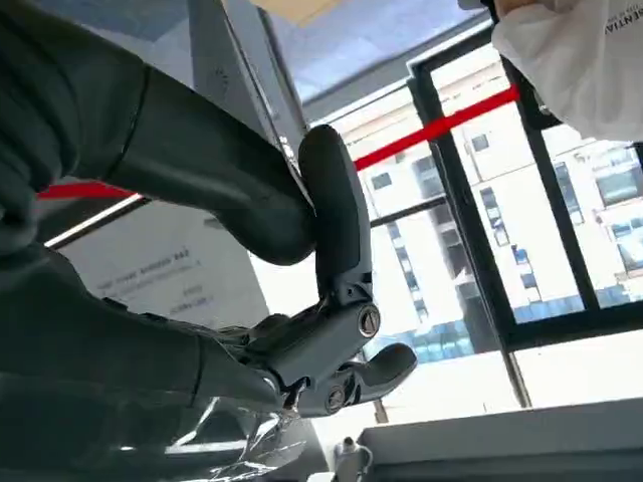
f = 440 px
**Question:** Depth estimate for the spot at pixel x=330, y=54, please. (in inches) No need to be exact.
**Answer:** 106 inches

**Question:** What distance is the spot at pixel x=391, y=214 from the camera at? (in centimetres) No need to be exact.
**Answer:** 370 centimetres

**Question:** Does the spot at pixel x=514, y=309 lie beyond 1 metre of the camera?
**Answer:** Yes

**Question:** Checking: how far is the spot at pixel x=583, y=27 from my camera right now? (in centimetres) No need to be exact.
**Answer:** 75 centimetres

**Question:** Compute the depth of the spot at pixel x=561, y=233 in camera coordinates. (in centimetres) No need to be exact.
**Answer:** 303 centimetres

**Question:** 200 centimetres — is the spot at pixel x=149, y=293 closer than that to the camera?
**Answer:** No

